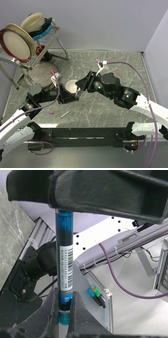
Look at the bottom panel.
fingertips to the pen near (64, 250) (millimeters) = 51
